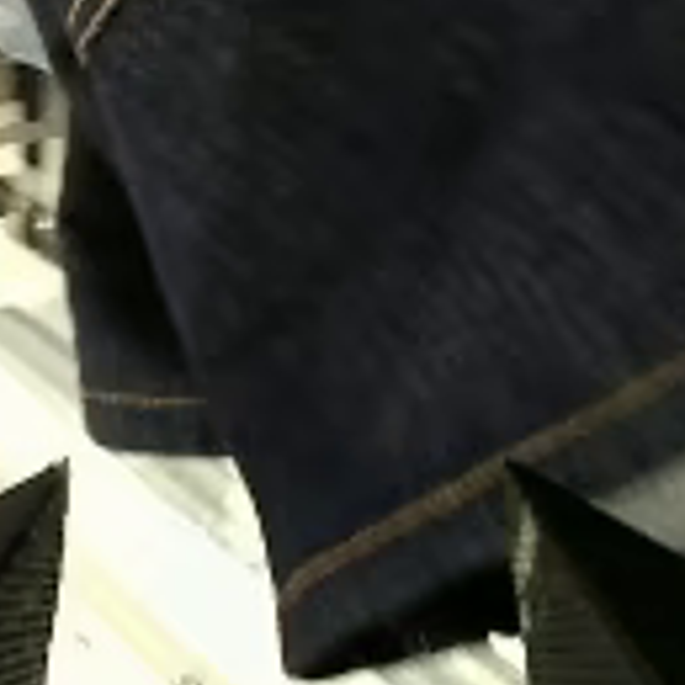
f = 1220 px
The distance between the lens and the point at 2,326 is 46.3 centimeters.
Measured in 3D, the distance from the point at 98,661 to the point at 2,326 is 13.3 centimeters.
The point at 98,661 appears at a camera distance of 45.6 centimeters.
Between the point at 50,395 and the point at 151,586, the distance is 8.3 centimeters.
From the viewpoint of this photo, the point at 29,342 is 45.3 centimeters away.
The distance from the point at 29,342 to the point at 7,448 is 4.9 centimeters.
